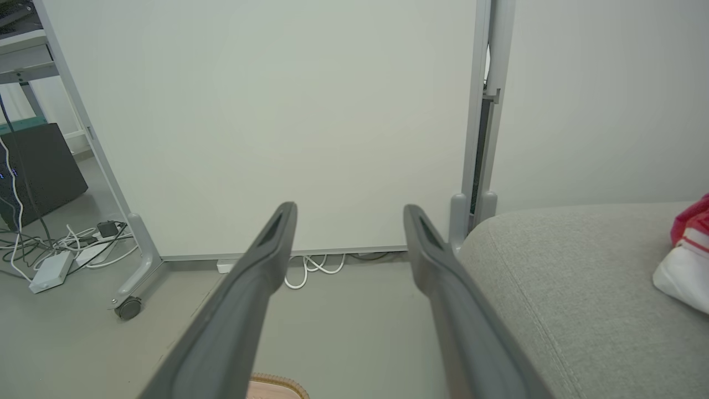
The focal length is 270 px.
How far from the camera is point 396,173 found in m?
0.702

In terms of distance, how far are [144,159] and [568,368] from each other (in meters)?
0.932

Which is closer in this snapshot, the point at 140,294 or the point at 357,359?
the point at 357,359

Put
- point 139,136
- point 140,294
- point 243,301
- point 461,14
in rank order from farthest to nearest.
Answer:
1. point 140,294
2. point 139,136
3. point 461,14
4. point 243,301

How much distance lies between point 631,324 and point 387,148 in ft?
1.748

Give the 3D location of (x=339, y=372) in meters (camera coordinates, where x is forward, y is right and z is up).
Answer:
(0.566, -0.027, -0.371)

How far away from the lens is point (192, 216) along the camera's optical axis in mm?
794

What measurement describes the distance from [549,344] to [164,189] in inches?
35.36

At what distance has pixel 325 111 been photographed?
2.104 ft

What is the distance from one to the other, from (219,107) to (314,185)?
0.296 metres

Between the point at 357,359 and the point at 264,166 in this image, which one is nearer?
the point at 357,359

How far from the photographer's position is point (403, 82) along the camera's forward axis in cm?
60.4

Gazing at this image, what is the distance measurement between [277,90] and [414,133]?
13.29 inches

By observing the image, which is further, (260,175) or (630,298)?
(260,175)

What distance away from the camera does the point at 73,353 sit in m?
0.652

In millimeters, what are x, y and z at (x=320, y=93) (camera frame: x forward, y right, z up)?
(623, -74, 240)

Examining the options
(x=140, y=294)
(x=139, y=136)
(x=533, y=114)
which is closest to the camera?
(x=533, y=114)

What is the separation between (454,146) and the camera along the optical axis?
0.664m

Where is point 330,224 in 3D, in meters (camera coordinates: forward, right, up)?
(0.783, -0.064, -0.077)

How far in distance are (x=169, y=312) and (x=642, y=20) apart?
1.336 meters

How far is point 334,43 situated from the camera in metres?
0.576

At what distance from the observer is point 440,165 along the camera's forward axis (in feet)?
2.257

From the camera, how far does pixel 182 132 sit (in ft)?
2.230
